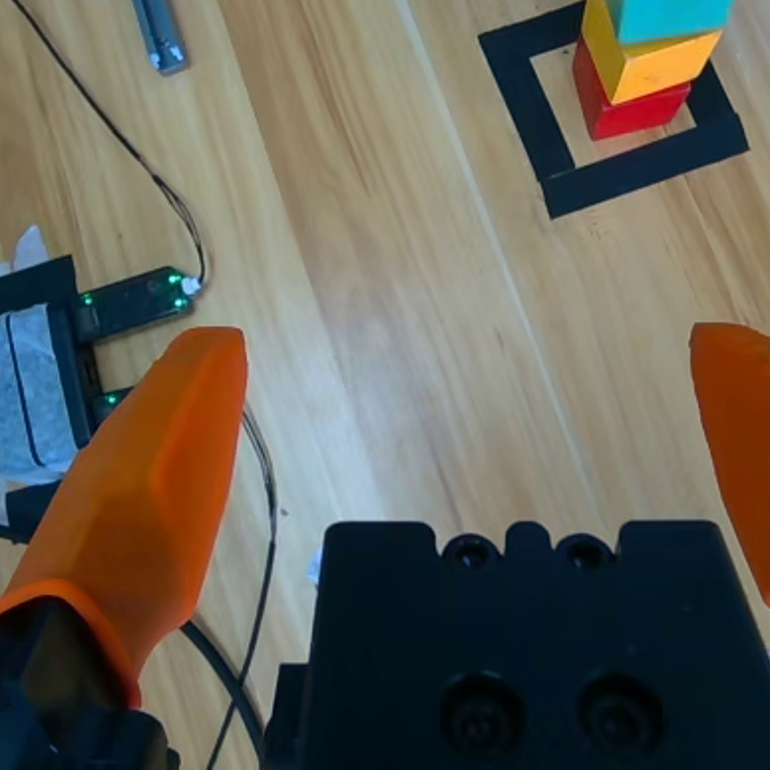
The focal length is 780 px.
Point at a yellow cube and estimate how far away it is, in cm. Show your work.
Location: (635, 72)
Edges: (583, 35), (694, 77)
Size in the image = sqrt((694 - 583)^2 + (77 - 35)^2) = 119 px
True size: about 5.1 cm
Depth = focal length * true size / size in the image = 780 * 5.1 / 119 = 33.4 cm
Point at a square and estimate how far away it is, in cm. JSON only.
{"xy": [574, 188], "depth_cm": 37.7}
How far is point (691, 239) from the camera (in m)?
0.370
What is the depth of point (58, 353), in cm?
35.7
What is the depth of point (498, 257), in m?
0.374
